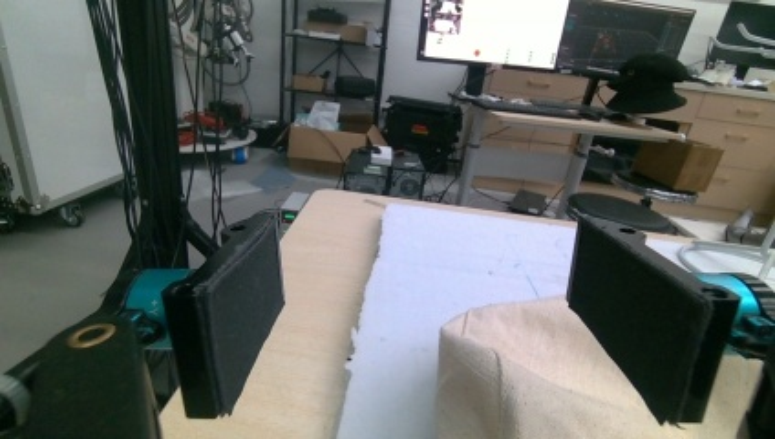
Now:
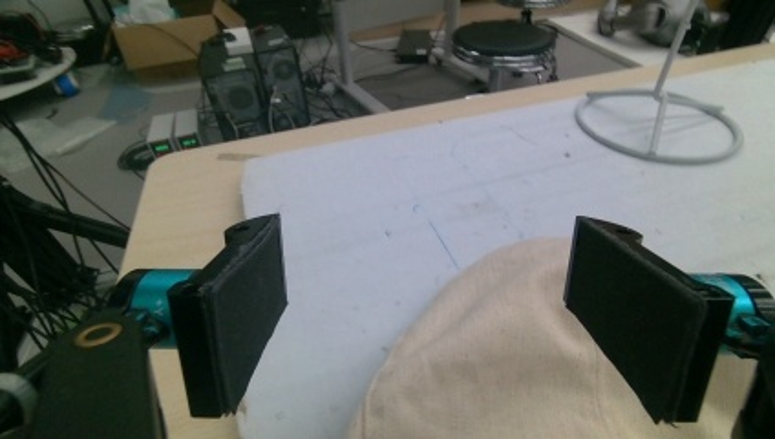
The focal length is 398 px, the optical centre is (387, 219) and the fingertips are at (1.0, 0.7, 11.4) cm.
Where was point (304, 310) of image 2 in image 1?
[415, 293]
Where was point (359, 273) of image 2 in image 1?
[462, 286]
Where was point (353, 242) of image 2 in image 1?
[461, 268]
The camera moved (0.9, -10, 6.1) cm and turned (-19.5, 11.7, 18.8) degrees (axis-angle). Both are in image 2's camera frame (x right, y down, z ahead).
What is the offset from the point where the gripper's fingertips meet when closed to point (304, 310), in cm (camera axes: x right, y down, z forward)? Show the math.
In image 1: (415, 293)
Lens distortion: small
Corrected for the turn = (415, 293) rotated by (19.5, -11.7, -18.8) degrees = (334, 159)
Shift in y = 159 - 310 = -151 px
Pixels from centre = 159 - 219 = -60 px
Depth = (focal length * move down - pixels from centre * move ahead) / shift = (398 * (-10) - (-60) * 6.1) / (-151) = (-3980 - (-366)) / (-151) = -3614 / (-151) = 23.9 cm
Right of the camera = (x - centre x) * depth / focal length = (304 - 387) * 23.9 / 398 = -5.0 cm
Down from the camera = (y - centre y) * depth / focal length = (310 - 219) * 23.9 / 398 = 5.5 cm
From the fingertips = (right, down, depth) - fingertips = (-5.0, 5.5, 23.9) - (1.0, 0.7, 11.4) = (-6.0, 4.8, 12.5) cm
Between the fingers? no
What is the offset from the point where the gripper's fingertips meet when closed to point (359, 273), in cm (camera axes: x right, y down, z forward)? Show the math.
In image 1: (462, 286)
Lens distortion: small
Corrected for the turn = (462, 286) rotated by (19.5, -11.7, -18.8) degrees = (376, 137)
Shift in y = 137 - 273 = -136 px
Pixels from centre = 137 - 219 = -82 px
Depth = (focal length * move down - pixels from centre * move ahead) / shift = (398 * (-10) - (-82) * 6.1) / (-136) = (-3980 - (-500.2)) / (-136) = -3479.8 / (-136) = 25.6 cm
Right of the camera = (x - centre x) * depth / focal length = (359 - 387) * 25.6 / 398 = -1.8 cm
Down from the camera = (y - centre y) * depth / focal length = (273 - 219) * 25.6 / 398 = 3.5 cm
From the fingertips = (right, down, depth) - fingertips = (-1.8, 3.5, 25.6) - (1.0, 0.7, 11.4) = (-2.8, 2.8, 14.2) cm
Between the fingers? no
